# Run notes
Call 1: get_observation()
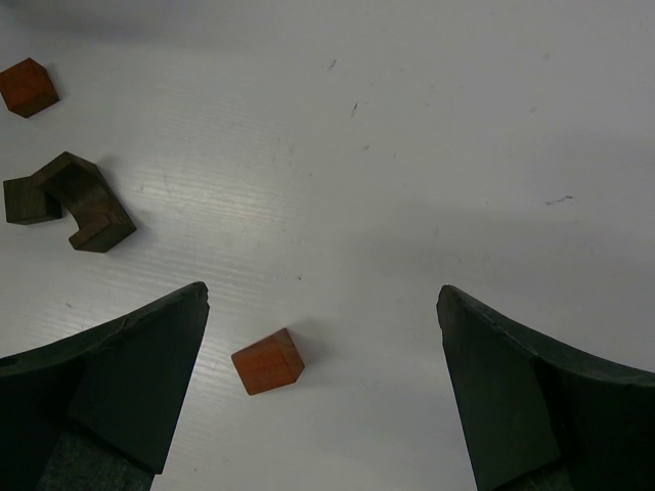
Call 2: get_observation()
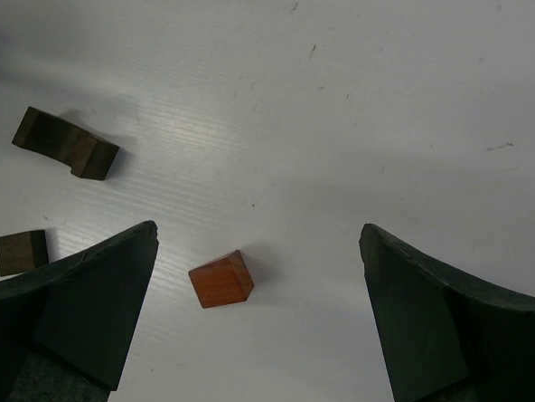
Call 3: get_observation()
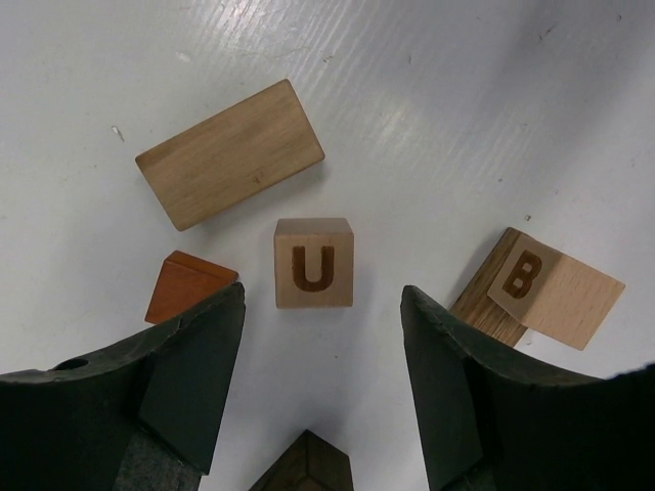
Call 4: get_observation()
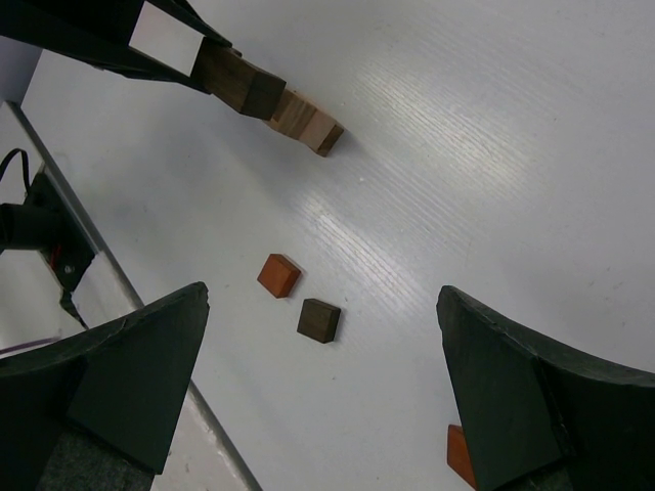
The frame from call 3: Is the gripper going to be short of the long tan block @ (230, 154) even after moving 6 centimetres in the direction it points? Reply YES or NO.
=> NO
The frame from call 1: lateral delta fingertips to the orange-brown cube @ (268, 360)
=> 3.4 centimetres to the left
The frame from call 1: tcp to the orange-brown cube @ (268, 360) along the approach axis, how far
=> 1.7 centimetres
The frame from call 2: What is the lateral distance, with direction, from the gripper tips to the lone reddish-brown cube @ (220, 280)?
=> 2.8 centimetres to the left
